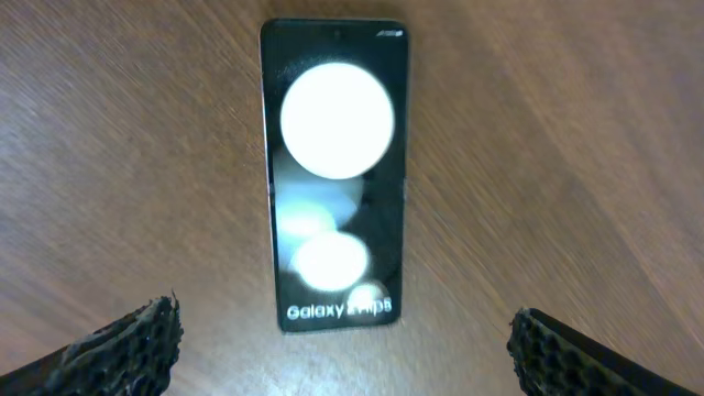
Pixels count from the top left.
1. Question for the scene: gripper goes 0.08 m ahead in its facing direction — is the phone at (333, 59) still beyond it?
yes
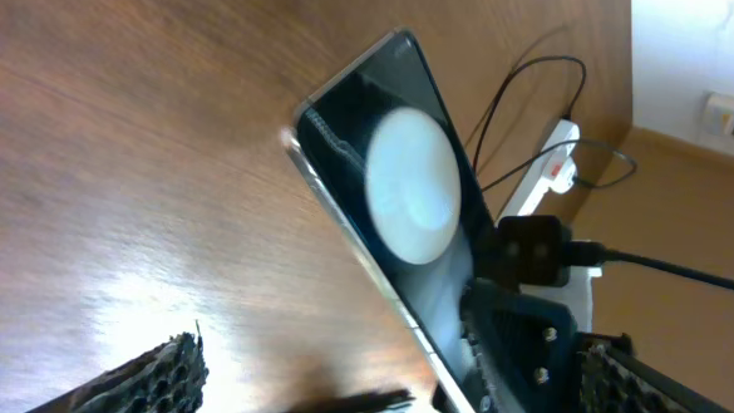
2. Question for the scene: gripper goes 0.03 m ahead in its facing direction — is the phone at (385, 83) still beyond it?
yes
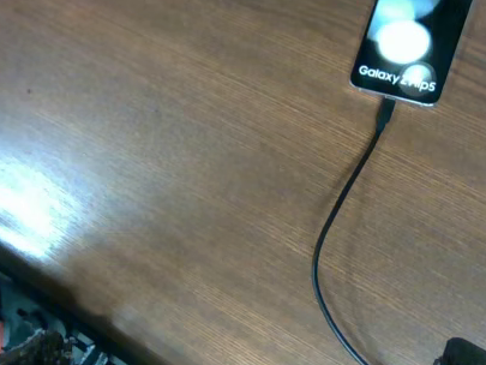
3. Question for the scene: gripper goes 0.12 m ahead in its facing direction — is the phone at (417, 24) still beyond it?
yes
